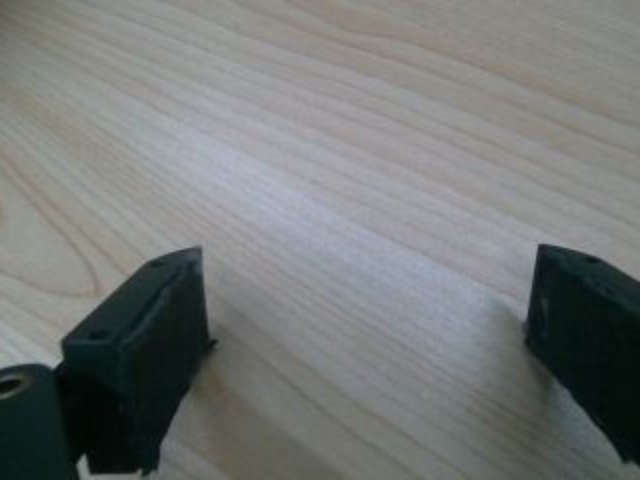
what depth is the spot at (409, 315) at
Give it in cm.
11.0 centimeters.
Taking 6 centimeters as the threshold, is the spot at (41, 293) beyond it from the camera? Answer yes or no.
Yes.
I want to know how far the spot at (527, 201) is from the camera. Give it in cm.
12.6 centimeters.
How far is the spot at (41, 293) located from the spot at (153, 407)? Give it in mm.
68 millimeters.
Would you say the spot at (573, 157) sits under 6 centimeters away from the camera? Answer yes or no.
No.
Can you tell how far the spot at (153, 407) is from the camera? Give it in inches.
2.6 inches.
